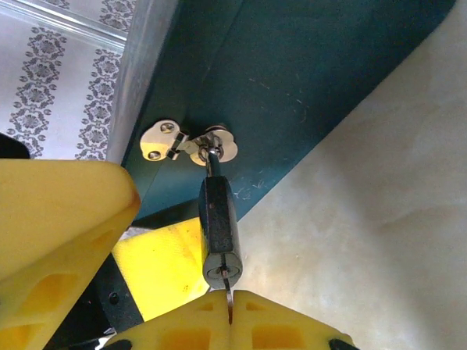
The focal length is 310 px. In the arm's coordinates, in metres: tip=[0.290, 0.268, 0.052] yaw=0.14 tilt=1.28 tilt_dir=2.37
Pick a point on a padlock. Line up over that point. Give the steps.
Padlock: pixel (221, 234)
Going straight down, the gripper lands at: (228, 306)
Gap right in the picture ≈ 0.014 m (as if seen from straight overhead; perspective puts the point's pixel left of the landing spot)
Gap up in the picture ≈ 0.017 m
Picture right, in the arm's axes = (cos(yaw), sin(yaw)) = (cos(0.14), sin(0.14)) = (0.990, 0.140)
Picture up, in the arm's axes = (-sin(yaw), cos(yaw)) = (-0.140, 0.990)
Move = gap right × picture right + gap up × picture up = 0.014 × (0.990, 0.140) + 0.017 × (-0.140, 0.990) = (0.011, 0.019) m
Goal = tip + move = (0.290, 0.268) + (0.011, 0.019) = (0.301, 0.287) m
Distance to move = √(0.011² + 0.019²) = 0.022 m
Lined up before the move (within 0.02 m)? 0.022 ≥ 0.02, so no
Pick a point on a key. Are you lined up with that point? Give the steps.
Key: pixel (229, 306)
Going straight down, the gripper lands at: (228, 306)
Gap right in the picture ≈ 0.015 m
Gap up in the picture ≈ -0.001 m
Picture right, in the arm's axes = (cos(yaw), sin(yaw)) = (cos(0.14), sin(0.14)) = (0.990, 0.140)
Picture up, in the arm's axes = (-sin(yaw), cos(yaw)) = (-0.140, 0.990)
Move = gap right × picture right + gap up × picture up = 0.015 × (0.990, 0.140) + (-0.001) × (-0.140, 0.990) = (0.015, 0.001) m
Goal = tip + move = (0.290, 0.268) + (0.015, 0.001) = (0.305, 0.269) m
Distance to move = √(0.015² + 0.001²) = 0.015 m
Lined up (within 0.02 m)? 0.015 < 0.02, so yes
